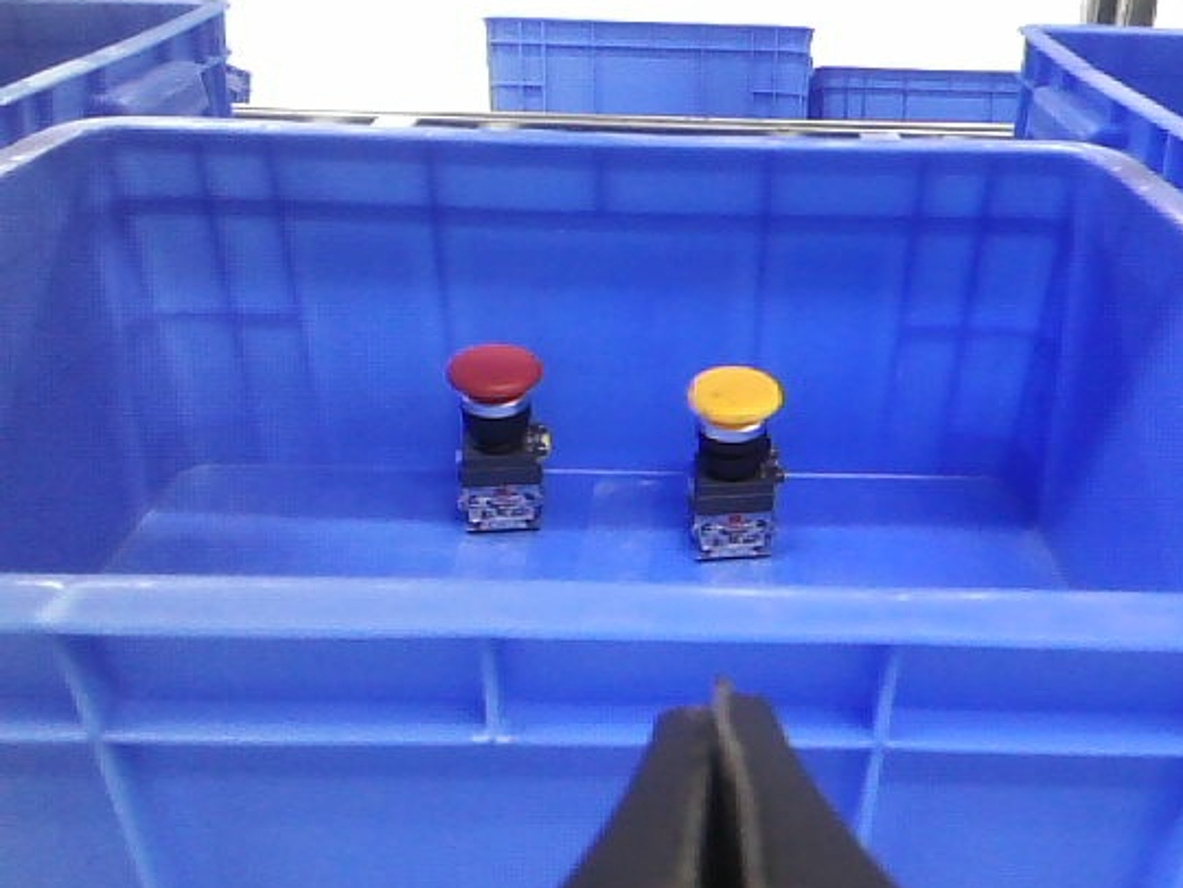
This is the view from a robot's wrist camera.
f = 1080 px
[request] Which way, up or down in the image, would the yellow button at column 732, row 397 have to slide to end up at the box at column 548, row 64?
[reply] Up.
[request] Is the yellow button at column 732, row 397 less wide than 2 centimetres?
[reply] No.
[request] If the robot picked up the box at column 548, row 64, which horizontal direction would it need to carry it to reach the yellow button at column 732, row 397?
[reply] Right.
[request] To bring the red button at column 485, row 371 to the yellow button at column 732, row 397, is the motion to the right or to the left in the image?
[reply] Right.
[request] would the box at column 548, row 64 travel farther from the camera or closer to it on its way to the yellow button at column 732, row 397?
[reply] Closer.
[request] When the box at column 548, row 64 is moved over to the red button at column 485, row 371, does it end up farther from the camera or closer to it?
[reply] Closer.
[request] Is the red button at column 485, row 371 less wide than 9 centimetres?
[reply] Yes.
